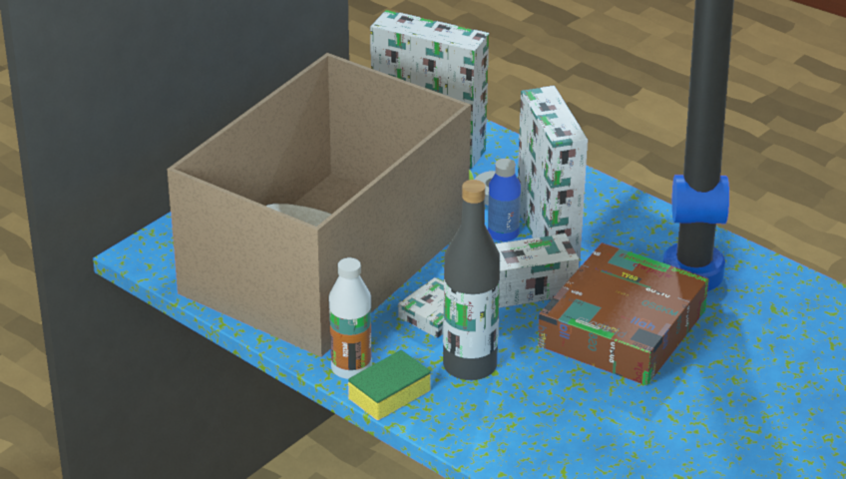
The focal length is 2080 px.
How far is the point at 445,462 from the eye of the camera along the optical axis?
108.02 inches

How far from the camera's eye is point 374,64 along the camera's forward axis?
326.4cm

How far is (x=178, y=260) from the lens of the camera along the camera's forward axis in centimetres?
299.4

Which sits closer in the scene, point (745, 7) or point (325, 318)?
point (325, 318)

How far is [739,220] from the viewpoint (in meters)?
4.543

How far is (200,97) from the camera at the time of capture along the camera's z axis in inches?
131.10

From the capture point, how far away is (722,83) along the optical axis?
2893 millimetres

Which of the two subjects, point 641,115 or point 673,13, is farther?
point 673,13

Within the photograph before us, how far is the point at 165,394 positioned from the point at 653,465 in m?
1.119

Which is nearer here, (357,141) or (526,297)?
(526,297)

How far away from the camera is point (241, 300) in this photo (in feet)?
9.698

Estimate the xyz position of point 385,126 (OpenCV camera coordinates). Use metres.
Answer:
(-0.057, -0.172, 3.158)

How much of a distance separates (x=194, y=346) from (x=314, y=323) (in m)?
0.737

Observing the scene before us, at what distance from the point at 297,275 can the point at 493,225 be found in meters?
0.396

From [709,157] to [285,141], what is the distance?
64.4 cm

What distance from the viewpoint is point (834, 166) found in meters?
4.714

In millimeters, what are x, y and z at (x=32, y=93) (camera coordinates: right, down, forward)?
(-570, -213, 3034)

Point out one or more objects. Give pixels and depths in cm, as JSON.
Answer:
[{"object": "bottle", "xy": [471, 292], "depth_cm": 278.7}, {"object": "sponge", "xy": [389, 384], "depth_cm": 281.3}]
